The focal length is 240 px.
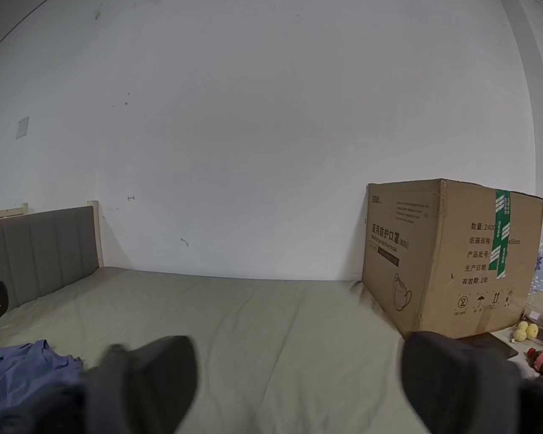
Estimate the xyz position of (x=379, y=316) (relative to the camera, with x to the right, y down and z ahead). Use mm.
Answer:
(383, 361, 752)

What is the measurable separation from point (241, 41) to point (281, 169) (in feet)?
2.47

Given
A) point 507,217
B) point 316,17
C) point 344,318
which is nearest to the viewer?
point 507,217

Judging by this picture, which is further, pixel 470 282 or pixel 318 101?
pixel 318 101

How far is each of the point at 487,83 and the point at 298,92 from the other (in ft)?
4.29

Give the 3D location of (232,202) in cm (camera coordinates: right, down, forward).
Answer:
(-19.2, -7.3, 115.5)

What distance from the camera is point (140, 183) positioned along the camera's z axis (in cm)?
117.3

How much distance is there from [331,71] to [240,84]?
1.512 ft

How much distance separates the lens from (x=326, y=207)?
1.13 m

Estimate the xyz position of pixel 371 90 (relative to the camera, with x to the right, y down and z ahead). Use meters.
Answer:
(0.497, -0.665, 1.053)

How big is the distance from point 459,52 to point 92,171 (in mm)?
2391

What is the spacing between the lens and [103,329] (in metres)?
0.59

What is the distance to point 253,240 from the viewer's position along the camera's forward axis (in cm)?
116.8

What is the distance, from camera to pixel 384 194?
2.966 feet

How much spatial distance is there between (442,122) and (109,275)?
6.559 ft

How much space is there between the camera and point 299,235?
1.15 metres

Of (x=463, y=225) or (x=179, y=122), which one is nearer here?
(x=463, y=225)

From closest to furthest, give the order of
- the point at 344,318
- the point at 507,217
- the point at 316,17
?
1. the point at 507,217
2. the point at 344,318
3. the point at 316,17

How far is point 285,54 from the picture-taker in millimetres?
1062

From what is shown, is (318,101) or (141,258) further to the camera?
(141,258)

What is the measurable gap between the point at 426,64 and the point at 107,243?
213.2cm

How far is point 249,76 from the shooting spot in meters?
1.09

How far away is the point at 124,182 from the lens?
117.7 cm
